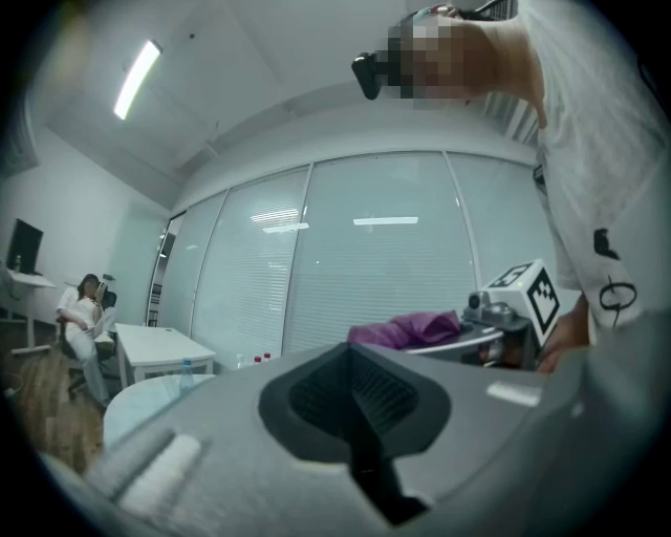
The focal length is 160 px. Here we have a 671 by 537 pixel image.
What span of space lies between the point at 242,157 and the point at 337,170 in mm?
1547

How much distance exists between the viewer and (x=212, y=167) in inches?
77.62

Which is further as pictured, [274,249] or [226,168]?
[226,168]

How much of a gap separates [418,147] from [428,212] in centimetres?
64.3

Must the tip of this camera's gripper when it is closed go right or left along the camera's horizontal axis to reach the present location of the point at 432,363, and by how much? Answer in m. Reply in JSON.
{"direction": "right", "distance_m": 0.042}

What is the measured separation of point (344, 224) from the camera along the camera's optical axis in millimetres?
1022

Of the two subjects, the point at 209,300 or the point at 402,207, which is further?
the point at 209,300

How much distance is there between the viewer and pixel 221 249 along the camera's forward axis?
1.305 metres

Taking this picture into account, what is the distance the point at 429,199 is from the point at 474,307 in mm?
997

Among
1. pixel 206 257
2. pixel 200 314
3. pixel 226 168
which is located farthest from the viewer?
pixel 226 168

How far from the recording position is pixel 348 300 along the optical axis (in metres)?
0.882

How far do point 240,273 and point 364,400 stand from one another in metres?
1.342

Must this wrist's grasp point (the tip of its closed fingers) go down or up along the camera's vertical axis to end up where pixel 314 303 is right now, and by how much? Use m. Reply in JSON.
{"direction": "down", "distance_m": 0.172}

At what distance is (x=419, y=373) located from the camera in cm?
6.1

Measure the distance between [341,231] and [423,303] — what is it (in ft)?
2.153

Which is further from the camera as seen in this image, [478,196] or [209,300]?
[209,300]

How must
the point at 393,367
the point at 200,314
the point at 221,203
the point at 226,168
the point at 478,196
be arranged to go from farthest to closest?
the point at 226,168
the point at 221,203
the point at 200,314
the point at 478,196
the point at 393,367

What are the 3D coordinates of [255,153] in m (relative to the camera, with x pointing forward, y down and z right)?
(1.619, -1.436, -1.074)

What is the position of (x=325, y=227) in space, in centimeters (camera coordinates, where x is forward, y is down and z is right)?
(105.4, -26.8, -9.7)

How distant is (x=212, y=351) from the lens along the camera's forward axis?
91.2cm

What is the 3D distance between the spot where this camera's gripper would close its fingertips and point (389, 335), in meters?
0.052

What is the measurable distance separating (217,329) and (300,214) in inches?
46.11

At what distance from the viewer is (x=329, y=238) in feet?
3.352

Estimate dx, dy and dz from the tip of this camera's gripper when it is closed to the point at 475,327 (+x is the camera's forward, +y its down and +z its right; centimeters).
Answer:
(3.2, 1.7, 14.8)

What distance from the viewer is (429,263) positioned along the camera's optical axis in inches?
32.34

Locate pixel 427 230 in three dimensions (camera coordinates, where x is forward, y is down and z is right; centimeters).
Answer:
(87.2, -21.8, 52.8)

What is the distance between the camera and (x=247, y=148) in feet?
5.716
